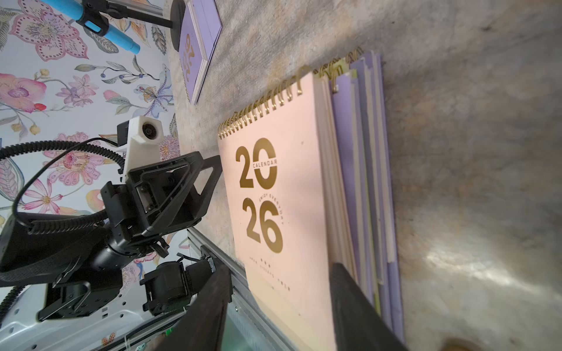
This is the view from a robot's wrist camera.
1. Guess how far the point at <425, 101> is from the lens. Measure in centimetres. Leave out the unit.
12.0
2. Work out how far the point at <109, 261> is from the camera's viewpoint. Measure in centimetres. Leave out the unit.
23.4
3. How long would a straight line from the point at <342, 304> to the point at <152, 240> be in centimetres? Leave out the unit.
23.4
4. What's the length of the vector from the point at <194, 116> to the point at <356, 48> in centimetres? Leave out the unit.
46.0
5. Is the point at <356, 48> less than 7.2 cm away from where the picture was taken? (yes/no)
No.
